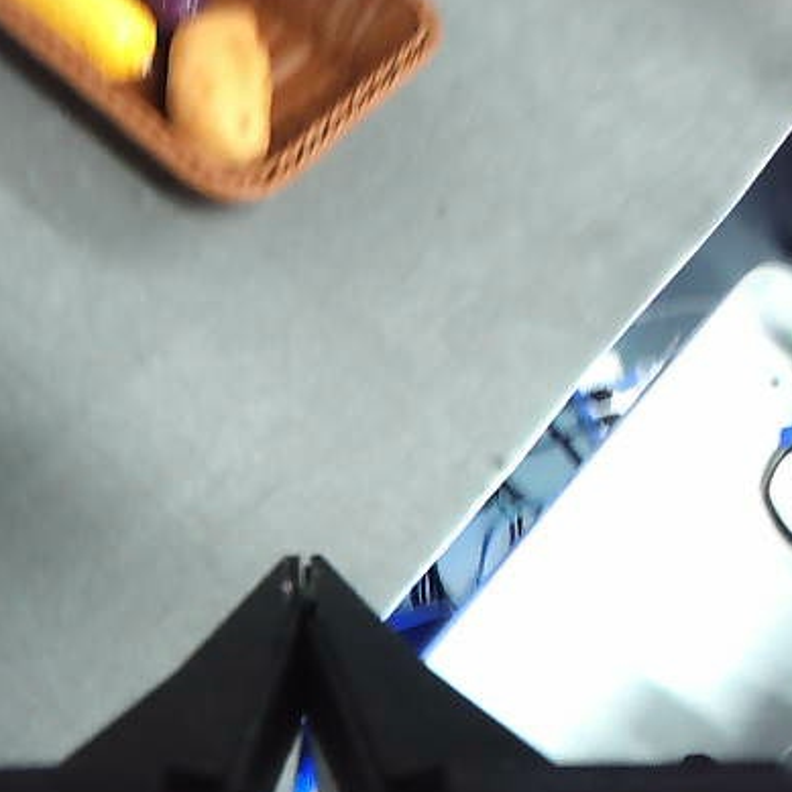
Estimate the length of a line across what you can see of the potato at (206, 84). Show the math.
Real size ≈ 5.8 cm
Edges: (167, 84), (271, 84)
Size in pixels = 271 - 167 = 104 px
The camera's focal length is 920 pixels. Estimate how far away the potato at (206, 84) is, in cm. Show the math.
Distance from the camera = focal length * real size / size in pixels = 920 * 5.8 / 104 = 51.3 cm
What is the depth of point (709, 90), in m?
0.63
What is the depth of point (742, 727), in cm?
47.1
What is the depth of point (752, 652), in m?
0.49
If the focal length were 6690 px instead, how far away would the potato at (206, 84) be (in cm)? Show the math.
Distance from the camera = focal length * real size / size in pixels = 6690 * 5.8 / 104 = 373.1 cm
